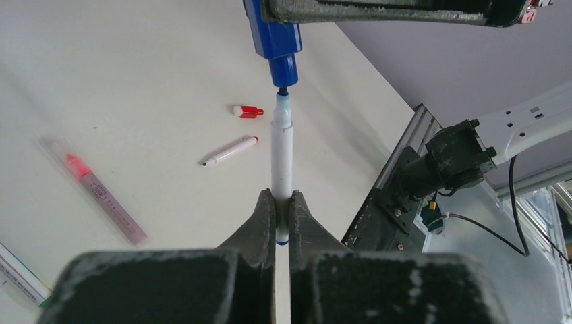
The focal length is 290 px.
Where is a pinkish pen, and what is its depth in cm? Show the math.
Position in the image: (76, 165)
Opposite edges: (54, 140), (143, 243)
Size in pixels = sqrt((143 - 54)^2 + (243 - 140)^2) = 136 px
Actual size ≈ 12.2 cm
Depth = focal length * actual size / size in pixels = 290 * 12.2 / 136 = 26.0 cm
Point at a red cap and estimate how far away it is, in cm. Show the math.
Position in the image: (245, 111)
Opposite edges: (232, 111), (263, 113)
Size in pixels = sqrt((263 - 232)^2 + (113 - 111)^2) = 31 px
Actual size ≈ 4.2 cm
Depth = focal length * actual size / size in pixels = 290 * 4.2 / 31 = 39.3 cm
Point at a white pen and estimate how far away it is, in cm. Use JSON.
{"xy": [249, 141], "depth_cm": 37.3}
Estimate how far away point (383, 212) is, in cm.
45.2
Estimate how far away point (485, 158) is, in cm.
38.7
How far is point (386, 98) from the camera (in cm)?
65.4
